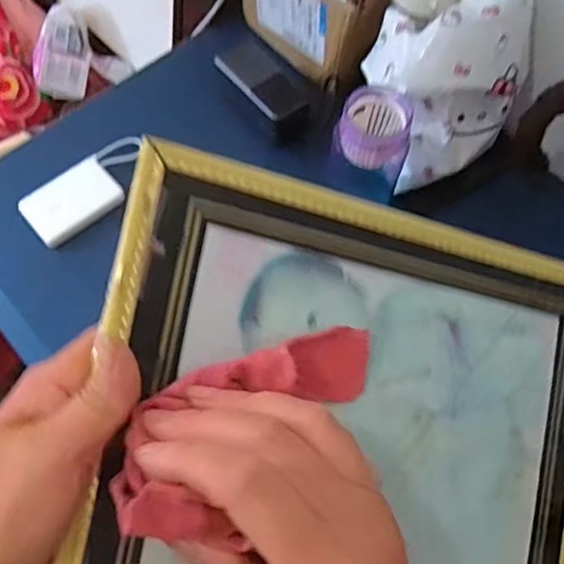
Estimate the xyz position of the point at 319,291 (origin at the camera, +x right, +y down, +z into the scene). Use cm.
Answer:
(1.7, 0.4, 26.4)

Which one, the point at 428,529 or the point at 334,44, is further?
the point at 334,44

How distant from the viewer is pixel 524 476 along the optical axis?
30.3 centimetres

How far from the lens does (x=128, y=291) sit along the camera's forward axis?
22.6 cm

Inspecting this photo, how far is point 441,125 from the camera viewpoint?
0.64 meters

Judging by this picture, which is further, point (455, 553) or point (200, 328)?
point (455, 553)

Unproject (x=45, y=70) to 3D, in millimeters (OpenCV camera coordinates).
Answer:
(-426, -382, 1039)

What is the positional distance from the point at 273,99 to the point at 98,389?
56.6 cm

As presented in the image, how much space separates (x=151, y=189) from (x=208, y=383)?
80 mm

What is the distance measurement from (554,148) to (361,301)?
562 millimetres

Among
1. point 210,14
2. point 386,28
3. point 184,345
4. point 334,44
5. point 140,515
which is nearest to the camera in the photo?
point 140,515

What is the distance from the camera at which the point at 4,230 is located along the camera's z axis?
67.5 centimetres

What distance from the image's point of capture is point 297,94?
0.70m

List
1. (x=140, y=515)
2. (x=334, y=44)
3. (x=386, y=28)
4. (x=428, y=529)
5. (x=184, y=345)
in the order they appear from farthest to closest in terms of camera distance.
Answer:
(x=334, y=44) → (x=386, y=28) → (x=428, y=529) → (x=184, y=345) → (x=140, y=515)

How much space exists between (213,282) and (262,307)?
0.080ft

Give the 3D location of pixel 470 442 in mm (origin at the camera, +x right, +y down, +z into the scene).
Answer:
(92, 79, 291)

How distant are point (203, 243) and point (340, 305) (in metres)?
0.07

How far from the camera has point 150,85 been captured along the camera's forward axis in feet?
2.51

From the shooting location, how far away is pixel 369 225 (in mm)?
301

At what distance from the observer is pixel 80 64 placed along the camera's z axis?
1.08 m

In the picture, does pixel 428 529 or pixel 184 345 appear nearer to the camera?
pixel 184 345

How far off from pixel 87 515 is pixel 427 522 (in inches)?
6.03

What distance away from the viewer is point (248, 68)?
0.73 m
